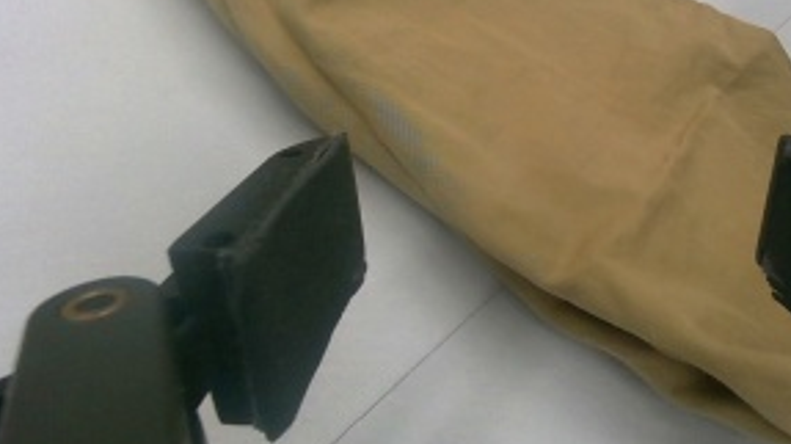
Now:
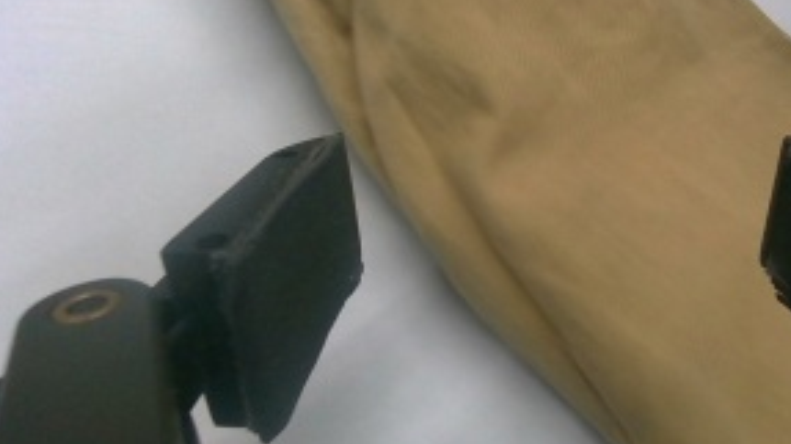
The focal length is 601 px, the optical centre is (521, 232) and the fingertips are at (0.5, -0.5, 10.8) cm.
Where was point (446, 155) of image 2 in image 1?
[278, 4]
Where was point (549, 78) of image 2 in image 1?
out of view
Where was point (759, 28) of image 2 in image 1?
out of view
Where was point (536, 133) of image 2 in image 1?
out of view
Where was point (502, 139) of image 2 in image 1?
out of view
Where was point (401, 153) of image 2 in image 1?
[245, 8]
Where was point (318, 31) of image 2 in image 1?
out of view
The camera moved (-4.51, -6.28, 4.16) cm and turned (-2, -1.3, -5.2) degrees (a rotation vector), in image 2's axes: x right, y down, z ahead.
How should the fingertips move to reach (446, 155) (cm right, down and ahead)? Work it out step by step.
In image 1: (278, 4)
Lens distortion: small
With the camera's turn undone = (278, 4) rotated by (2, 1.3, 5.2) degrees = (313, -39)
Shift in y = -39 - 155 = -194 px
Pixels from centre = -39 - 232 = -271 px
Depth = (focal length * move down - pixels from centre * move ahead) / shift = (601 * (-6.28) - (-271) * 4.16) / (-194) = (-3774.28 - (-1127.36)) / (-194) = -2646.92 / (-194) = 13.6 cm
Right of the camera = (x - centre x) * depth / focal length = (446 - 521) * 13.6 / 601 = -1.7 cm
Down from the camera = (y - centre y) * depth / focal length = (155 - 232) * 13.6 / 601 = -1.7 cm
Offset = (right, down, depth) - fingertips = (-1.7, -1.7, 13.6) - (0.5, -0.5, 10.8) = (-2.2, -1.2, 2.8) cm
Between the fingers? no
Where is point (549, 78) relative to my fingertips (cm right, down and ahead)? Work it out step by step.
In image 1: out of view, so can't triangulate
Estimated depth: about 14.9 cm
Right of the camera = (x - centre x) * depth / focal length = (549 - 521) * 14.9 / 601 = 0.7 cm
Down from the camera = (y - centre y) * depth / focal length = (78 - 232) * 14.9 / 601 = -3.8 cm
Offset = (right, down, depth) - fingertips = (0.7, -3.8, 14.9) - (0.5, -0.5, 10.8) = (0.2, -3.3, 4.1) cm
Between the fingers? no
